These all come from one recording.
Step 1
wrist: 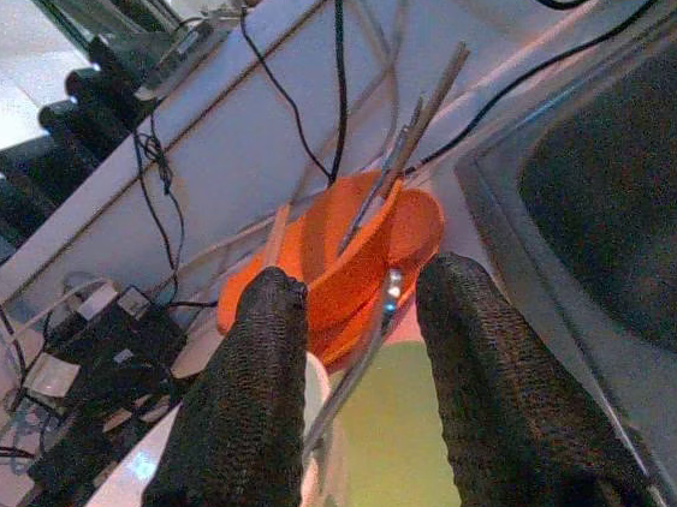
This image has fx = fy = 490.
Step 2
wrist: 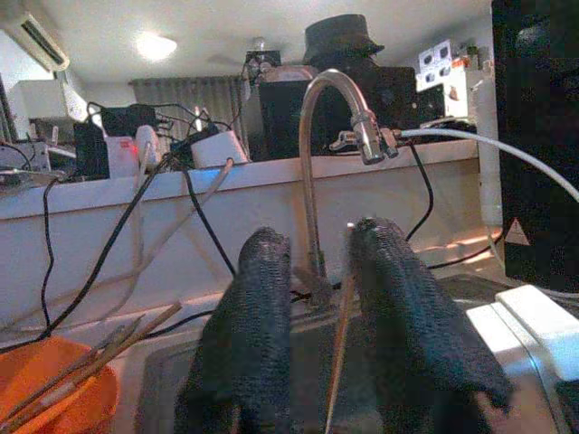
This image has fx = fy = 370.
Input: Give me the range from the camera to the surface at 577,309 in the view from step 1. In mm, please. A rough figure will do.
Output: 216 mm
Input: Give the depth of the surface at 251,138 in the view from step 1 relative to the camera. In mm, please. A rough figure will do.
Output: 513 mm
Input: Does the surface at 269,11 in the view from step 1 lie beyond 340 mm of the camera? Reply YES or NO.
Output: YES
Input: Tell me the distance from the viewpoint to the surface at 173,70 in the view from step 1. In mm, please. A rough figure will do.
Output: 454 mm
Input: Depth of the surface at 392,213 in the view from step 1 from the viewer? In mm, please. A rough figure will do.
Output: 324 mm
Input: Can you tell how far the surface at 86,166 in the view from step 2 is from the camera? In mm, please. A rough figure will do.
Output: 512 mm
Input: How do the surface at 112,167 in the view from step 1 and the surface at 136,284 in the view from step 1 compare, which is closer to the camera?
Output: the surface at 112,167 in the view from step 1
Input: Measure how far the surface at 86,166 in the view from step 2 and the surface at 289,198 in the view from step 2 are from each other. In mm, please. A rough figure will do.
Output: 298 mm
